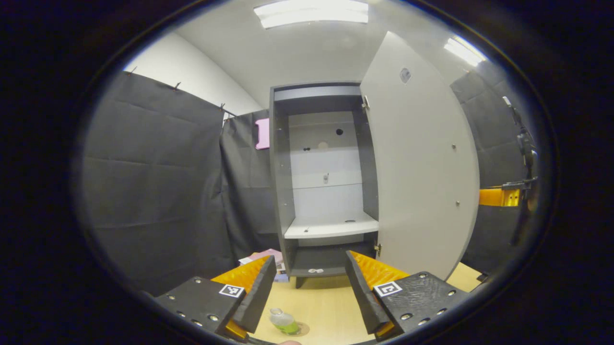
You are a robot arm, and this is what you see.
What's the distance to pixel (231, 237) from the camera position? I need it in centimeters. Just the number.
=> 108.0
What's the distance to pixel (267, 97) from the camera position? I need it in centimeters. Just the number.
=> 280.8
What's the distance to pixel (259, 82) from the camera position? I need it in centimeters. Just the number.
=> 225.3
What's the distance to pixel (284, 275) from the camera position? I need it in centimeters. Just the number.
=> 62.4
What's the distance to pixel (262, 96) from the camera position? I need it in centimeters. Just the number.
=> 275.6
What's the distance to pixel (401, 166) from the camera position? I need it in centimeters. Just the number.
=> 36.2
